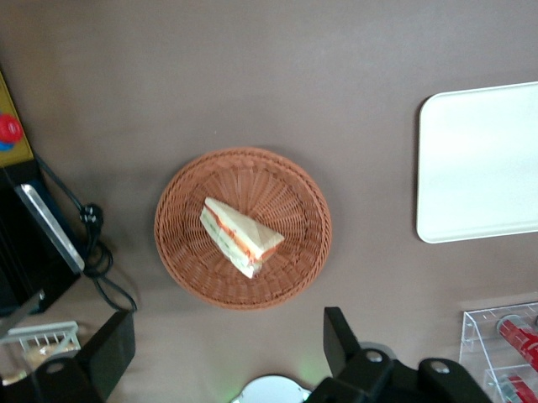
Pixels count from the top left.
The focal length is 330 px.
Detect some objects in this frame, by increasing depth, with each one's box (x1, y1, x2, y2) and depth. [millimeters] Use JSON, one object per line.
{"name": "wrapped sandwich", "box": [200, 197, 284, 278], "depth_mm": 484}
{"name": "brown wicker basket", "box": [155, 148, 332, 310], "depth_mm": 552}
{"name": "white tray", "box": [417, 82, 538, 243], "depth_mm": 569}
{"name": "red bottle", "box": [497, 315, 538, 371], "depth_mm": 622}
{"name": "clear plastic container", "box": [459, 302, 538, 403], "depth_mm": 643}
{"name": "white plastic basket", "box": [0, 321, 81, 383], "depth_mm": 663}

